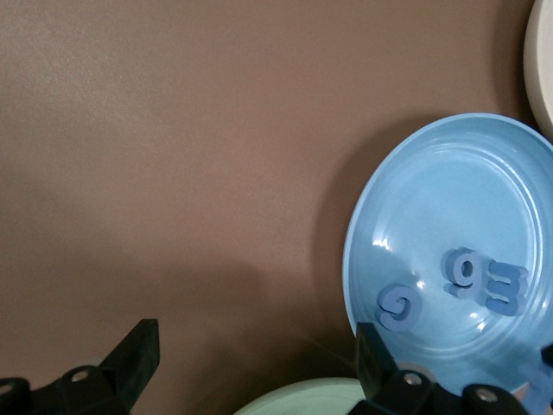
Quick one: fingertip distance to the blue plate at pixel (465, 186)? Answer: I estimate 7.2in.
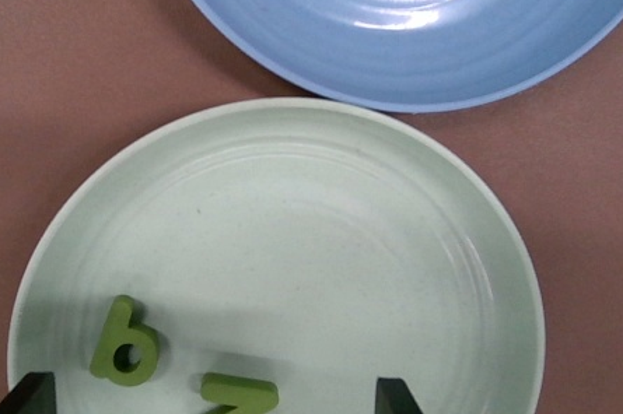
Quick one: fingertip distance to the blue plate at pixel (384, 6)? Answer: I estimate 6.0in.
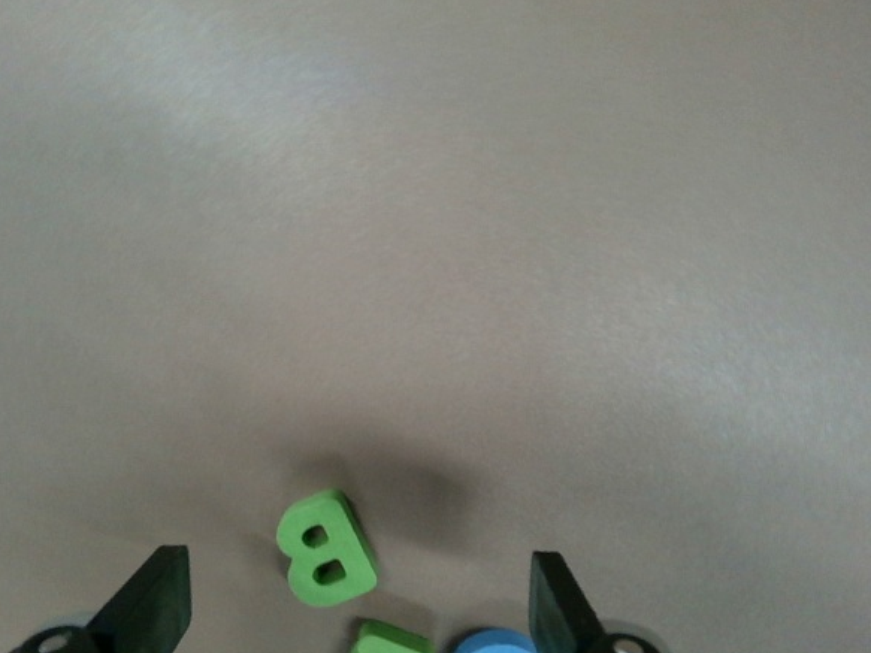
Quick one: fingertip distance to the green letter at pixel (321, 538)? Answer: I estimate 0.7in.
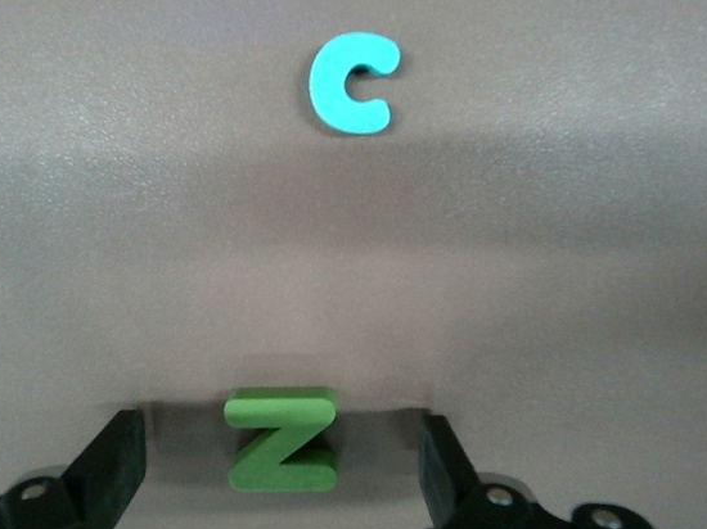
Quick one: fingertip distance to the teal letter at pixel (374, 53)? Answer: I estimate 4.8in.
